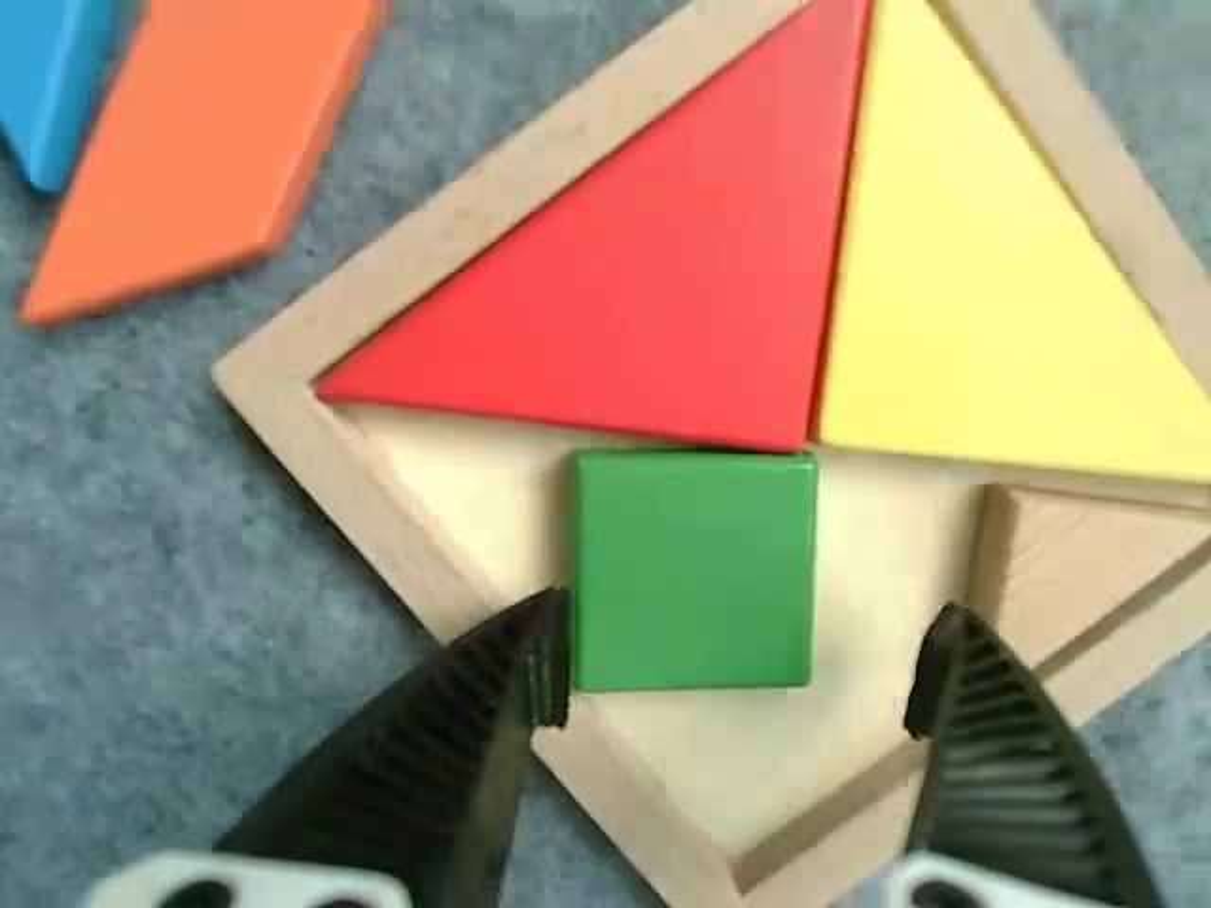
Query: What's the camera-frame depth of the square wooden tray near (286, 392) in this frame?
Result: 0.12m
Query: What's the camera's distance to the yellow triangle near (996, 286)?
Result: 0.13m
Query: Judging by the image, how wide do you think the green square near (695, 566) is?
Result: 0.04m
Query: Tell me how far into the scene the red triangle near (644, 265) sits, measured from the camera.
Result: 0.12m
